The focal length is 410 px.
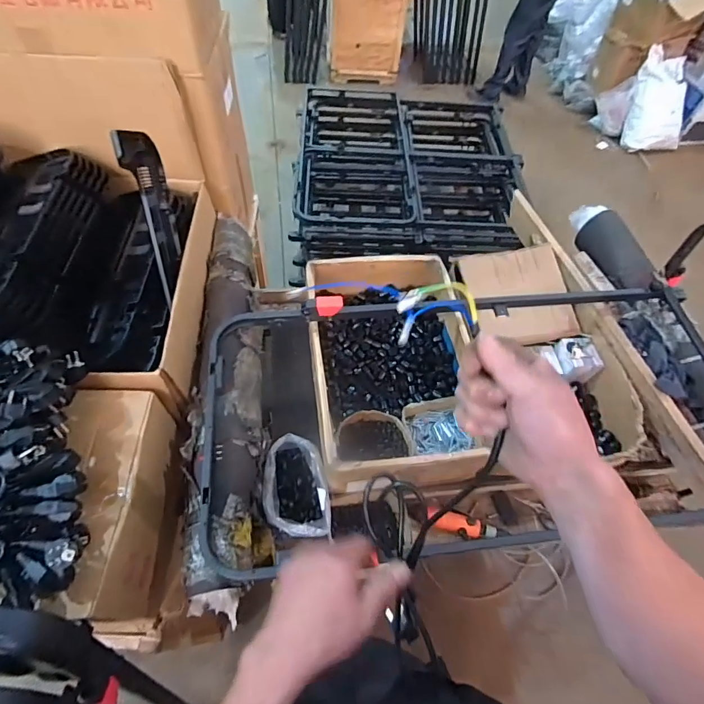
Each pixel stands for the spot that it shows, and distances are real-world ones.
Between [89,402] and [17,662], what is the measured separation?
357 mm

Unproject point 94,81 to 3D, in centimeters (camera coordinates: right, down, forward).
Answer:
(-50.1, -52.7, 80.4)

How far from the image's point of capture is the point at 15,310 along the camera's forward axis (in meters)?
0.671

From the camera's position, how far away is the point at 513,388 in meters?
0.332

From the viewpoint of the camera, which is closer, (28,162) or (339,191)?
(28,162)

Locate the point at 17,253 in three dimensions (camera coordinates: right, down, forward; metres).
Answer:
(-0.577, -0.169, 0.711)

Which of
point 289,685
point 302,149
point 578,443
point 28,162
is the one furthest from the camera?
point 302,149

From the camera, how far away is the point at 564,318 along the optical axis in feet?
3.301

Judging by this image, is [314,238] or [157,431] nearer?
[157,431]

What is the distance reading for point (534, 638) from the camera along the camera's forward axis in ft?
3.804

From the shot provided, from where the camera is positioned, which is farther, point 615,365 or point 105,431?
point 615,365

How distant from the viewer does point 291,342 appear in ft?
3.133

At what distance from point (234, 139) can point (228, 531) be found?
0.945 meters

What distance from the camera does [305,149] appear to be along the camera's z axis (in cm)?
188.0

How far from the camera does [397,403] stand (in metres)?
0.982

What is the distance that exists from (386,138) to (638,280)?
176.1 centimetres

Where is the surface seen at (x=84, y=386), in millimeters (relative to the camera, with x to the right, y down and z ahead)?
(-442, 56, 682)

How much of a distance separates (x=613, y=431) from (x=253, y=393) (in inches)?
31.55

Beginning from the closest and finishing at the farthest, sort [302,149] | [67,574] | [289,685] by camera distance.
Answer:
[289,685] → [67,574] → [302,149]

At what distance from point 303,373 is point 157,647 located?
58.7 centimetres

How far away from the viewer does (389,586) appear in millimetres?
416

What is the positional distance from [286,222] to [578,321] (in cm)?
167.1

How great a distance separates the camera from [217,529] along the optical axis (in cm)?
66.2
